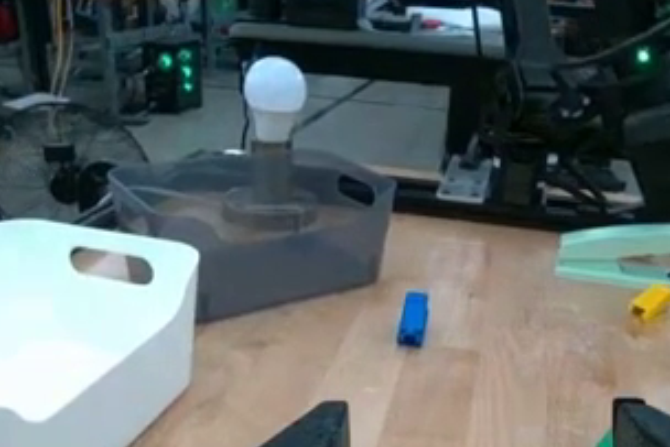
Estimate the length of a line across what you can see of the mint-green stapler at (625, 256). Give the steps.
True size ≈ 5.4 cm
Edge pixels: (624, 288), (627, 226)
Size in the image = sqrt((627 - 624)^2 + (288 - 226)^2) = 62 px
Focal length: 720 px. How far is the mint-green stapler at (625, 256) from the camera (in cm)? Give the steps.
Distance from the camera = focal length * true size / size in the image = 720 * 5.4 / 62 = 62.7 cm
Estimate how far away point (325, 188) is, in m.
0.672
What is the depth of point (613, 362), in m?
0.495
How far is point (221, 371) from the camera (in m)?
0.449
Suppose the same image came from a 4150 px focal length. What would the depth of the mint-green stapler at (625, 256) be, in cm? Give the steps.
Distance from the camera = focal length * true size / size in the image = 4150 * 5.4 / 62 = 361.5 cm
